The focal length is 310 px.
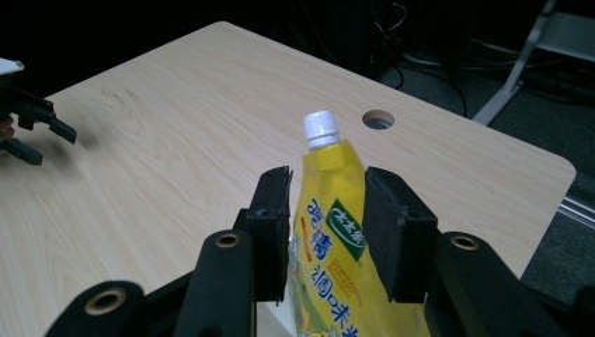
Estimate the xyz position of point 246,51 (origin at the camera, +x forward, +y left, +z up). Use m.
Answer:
(0.666, 0.111, 0.256)

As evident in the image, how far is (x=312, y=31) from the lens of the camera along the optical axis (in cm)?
159.7

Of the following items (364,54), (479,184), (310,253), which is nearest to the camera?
(310,253)

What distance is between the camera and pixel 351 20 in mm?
1436

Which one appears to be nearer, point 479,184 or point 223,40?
point 479,184

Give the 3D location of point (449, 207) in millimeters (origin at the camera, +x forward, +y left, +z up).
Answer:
(361, -181, -46)

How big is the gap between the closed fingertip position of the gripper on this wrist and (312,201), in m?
0.079

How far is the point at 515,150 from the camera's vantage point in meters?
0.411

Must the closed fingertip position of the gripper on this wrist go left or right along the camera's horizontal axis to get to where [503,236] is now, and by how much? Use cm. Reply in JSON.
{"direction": "right", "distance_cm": 21.6}

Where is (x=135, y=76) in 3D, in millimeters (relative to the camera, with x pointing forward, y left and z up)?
(642, 342, 194)

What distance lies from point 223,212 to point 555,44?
1606 mm

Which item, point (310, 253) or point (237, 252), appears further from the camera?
point (310, 253)

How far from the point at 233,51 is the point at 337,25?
1000mm

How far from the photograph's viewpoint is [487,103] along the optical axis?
59.86 inches

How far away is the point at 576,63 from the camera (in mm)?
1551

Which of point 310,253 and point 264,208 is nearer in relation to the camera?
point 264,208

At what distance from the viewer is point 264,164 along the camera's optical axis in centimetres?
43.5

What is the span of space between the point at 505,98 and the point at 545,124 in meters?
0.203

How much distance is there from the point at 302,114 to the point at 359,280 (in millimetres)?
373

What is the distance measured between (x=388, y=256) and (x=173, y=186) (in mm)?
397

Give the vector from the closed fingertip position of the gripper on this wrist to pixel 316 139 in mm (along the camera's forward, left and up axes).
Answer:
(72, -3, 24)

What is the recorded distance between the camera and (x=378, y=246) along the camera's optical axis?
0.287ft

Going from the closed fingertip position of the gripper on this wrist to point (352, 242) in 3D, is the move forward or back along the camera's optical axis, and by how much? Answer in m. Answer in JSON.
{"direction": "forward", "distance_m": 0.054}

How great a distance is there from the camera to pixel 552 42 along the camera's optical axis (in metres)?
1.298

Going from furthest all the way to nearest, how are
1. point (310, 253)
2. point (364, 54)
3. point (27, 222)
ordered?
1. point (364, 54)
2. point (27, 222)
3. point (310, 253)

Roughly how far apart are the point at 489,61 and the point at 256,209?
79.28 inches

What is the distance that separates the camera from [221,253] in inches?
2.51
